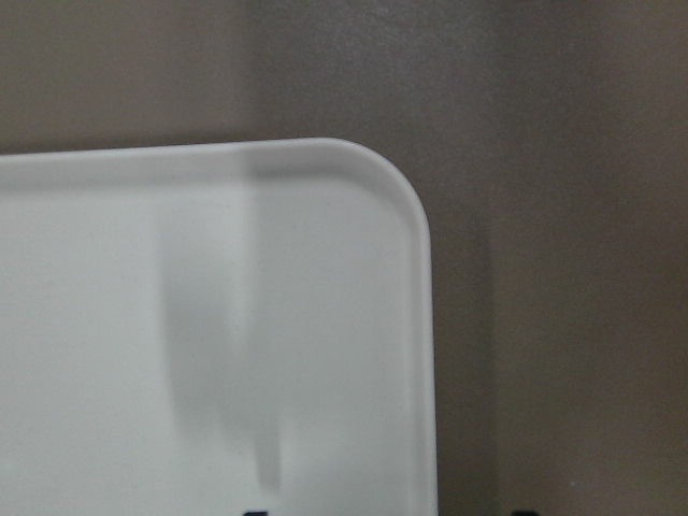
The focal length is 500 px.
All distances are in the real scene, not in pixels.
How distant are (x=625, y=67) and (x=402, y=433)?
143 millimetres

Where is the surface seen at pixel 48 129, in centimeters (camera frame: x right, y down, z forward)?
(-11.0, -4.7, 18.4)

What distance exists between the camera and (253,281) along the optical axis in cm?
17.5

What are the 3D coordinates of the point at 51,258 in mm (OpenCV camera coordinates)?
(-109, 1, 183)

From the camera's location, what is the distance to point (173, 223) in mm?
178

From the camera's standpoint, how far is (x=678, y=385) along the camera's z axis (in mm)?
161

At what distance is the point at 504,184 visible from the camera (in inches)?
6.56

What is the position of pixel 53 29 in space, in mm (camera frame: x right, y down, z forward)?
(-109, -85, 184)

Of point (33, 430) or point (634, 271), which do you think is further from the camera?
point (33, 430)

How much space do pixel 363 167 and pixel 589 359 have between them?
0.099 m

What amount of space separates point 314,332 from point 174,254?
0.058 metres

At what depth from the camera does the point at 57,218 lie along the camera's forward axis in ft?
0.601

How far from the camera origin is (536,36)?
165 millimetres

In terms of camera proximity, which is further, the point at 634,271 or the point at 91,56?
the point at 91,56

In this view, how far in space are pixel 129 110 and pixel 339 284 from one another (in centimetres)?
10.0

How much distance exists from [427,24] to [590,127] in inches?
2.55

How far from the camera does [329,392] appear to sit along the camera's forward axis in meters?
0.172

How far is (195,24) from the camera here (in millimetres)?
178

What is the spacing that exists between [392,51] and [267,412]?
0.437 feet

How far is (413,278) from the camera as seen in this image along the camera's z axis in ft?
0.552
